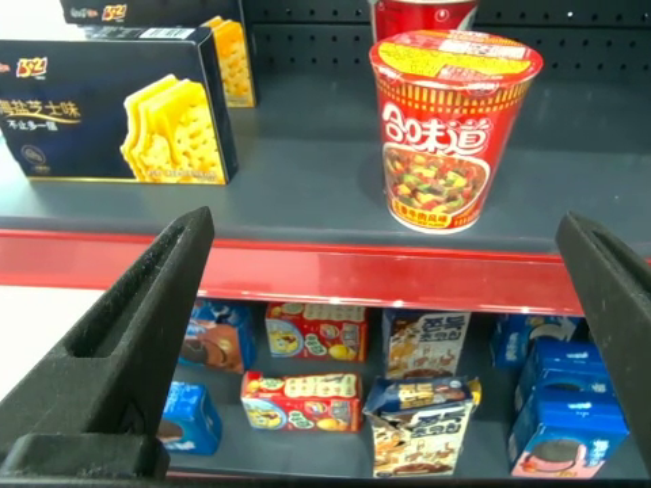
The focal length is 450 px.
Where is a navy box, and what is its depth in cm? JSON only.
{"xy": [106, 110], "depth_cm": 29.4}
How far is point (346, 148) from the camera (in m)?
0.37
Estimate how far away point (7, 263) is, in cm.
30.3
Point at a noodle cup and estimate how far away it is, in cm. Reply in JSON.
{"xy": [456, 129], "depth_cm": 23.6}
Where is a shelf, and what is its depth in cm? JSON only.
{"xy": [309, 190], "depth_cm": 32.3}
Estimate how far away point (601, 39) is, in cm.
46.5
